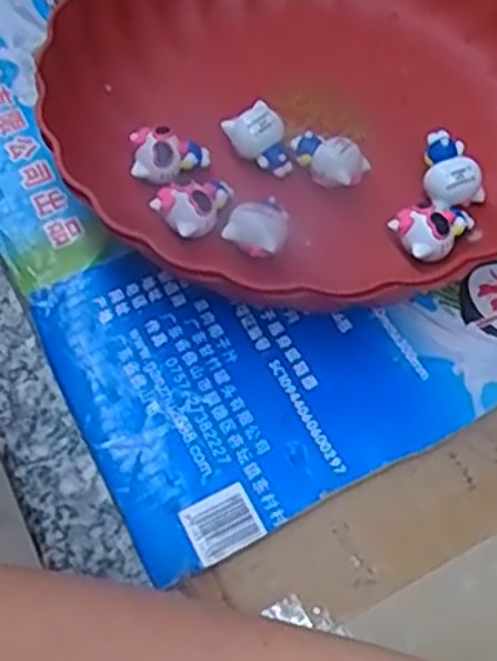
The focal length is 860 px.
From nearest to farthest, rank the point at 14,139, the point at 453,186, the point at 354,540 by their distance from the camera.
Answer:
the point at 354,540 < the point at 453,186 < the point at 14,139

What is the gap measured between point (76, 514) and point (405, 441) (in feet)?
0.435

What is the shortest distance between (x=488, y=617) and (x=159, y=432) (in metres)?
0.143

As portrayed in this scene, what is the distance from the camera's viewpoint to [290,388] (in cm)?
35.8

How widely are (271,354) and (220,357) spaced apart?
0.021 meters

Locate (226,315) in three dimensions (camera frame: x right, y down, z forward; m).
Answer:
(-0.009, -0.006, 0.377)

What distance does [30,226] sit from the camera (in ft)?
1.340

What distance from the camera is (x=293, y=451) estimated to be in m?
0.345

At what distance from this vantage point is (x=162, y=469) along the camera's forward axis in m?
0.340

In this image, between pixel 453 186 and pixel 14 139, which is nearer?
pixel 453 186

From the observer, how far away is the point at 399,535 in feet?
1.079

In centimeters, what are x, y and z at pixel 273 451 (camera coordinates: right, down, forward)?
(1.0, 4.8, 34.4)

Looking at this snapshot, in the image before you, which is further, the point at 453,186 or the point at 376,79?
the point at 376,79

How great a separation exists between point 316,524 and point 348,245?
13.0cm

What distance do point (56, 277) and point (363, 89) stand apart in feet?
0.611

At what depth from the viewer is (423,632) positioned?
1.019 ft

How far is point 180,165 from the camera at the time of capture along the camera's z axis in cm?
39.9

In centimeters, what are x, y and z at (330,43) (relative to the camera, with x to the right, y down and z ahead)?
(4.4, -15.6, 46.3)

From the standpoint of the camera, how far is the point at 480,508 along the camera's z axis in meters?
0.332

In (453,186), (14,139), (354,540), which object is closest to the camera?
(354,540)

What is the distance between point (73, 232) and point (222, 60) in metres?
0.132

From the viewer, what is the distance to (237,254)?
0.387m

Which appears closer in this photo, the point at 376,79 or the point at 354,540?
the point at 354,540
